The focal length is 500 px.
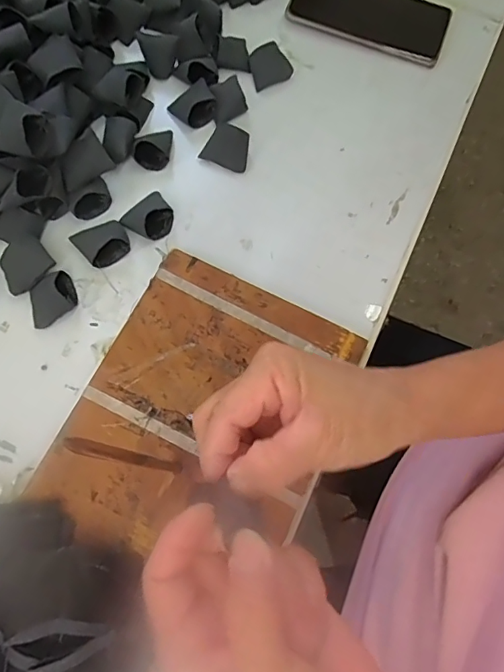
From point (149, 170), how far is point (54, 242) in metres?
0.106

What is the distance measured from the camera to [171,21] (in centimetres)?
48.2

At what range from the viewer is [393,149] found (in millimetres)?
468

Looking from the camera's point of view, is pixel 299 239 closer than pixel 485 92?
Yes

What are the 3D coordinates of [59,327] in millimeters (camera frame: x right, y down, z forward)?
(-155, -8, 399)

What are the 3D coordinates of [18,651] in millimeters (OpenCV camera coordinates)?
(-140, 188, 305)

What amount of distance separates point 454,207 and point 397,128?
0.921 meters

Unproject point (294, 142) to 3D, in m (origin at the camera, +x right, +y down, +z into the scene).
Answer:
(0.041, -0.184, 0.466)

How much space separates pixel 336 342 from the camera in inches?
15.57

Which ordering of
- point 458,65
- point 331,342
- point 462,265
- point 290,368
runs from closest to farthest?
point 290,368 → point 331,342 → point 458,65 → point 462,265

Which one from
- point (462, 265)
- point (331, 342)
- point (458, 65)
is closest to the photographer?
point (331, 342)

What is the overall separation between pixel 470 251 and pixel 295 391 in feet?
3.978

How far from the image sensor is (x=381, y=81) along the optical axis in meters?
0.493

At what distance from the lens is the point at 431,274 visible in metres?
1.273

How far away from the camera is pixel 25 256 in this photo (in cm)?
39.1

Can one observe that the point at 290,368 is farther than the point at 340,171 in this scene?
No

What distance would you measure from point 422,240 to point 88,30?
101.7 centimetres

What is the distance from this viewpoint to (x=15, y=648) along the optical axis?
30.4 cm

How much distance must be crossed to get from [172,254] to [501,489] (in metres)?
0.286

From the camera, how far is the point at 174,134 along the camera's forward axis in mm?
456

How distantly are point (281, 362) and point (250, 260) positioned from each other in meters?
0.210

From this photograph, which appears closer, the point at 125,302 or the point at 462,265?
the point at 125,302

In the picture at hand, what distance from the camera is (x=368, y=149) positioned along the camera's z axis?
46.7 centimetres
